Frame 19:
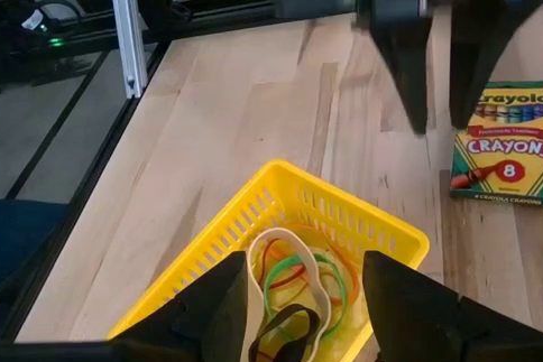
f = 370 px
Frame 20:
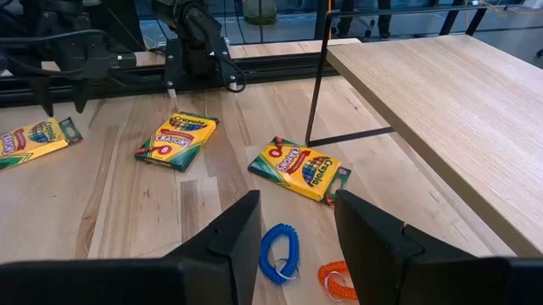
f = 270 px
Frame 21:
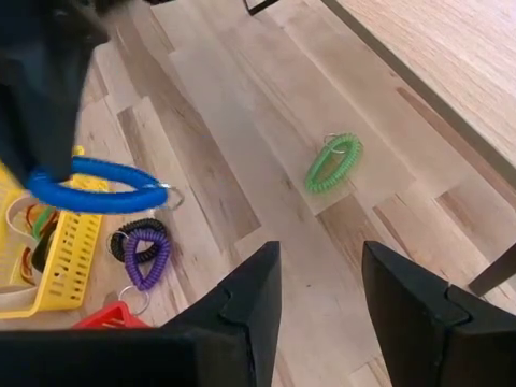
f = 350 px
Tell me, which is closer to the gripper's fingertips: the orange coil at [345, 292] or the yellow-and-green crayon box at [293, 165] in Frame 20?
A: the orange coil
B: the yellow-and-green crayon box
A
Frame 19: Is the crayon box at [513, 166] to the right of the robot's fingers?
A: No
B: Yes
B
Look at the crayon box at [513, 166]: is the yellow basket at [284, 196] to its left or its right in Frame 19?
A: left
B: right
A
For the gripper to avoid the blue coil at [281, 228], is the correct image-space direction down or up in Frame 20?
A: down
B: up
B
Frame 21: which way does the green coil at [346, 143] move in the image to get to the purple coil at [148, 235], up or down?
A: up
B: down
B
